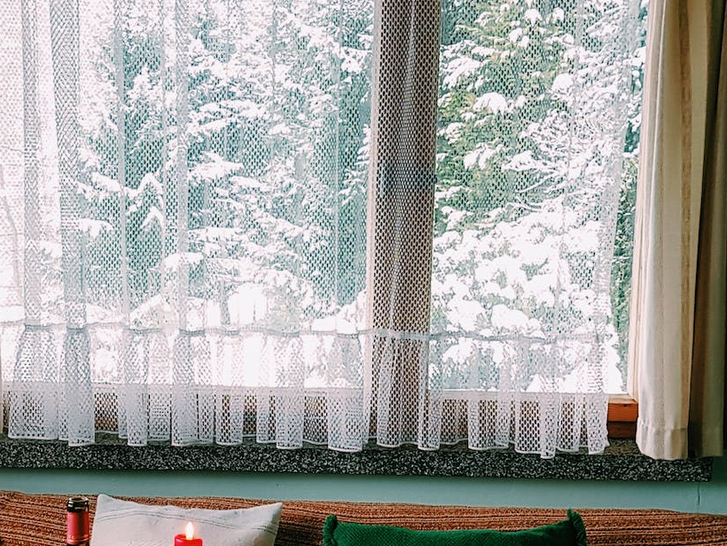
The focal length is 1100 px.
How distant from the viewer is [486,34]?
2.75m

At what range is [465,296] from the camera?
2795mm

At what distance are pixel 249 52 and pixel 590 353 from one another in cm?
113

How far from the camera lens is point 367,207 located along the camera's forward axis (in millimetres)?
2790

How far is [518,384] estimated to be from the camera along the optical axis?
279 cm

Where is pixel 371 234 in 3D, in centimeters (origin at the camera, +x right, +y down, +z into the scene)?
(2, -9, 279)

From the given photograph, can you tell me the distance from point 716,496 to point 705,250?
2.15ft

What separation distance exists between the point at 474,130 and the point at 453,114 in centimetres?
7

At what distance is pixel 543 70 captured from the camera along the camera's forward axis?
8.99 feet

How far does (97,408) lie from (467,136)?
118 centimetres

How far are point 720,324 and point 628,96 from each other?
1.99ft

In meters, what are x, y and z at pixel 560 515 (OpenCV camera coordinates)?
(0.48, 0.60, 2.72)

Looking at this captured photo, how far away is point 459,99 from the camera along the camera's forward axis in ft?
9.07

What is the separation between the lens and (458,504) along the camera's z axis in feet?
9.45

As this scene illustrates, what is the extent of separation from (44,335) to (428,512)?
42.2 inches

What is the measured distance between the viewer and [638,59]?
9.04 feet

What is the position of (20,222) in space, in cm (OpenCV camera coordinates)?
(-87, -13, 278)

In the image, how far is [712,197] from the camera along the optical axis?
9.04 ft
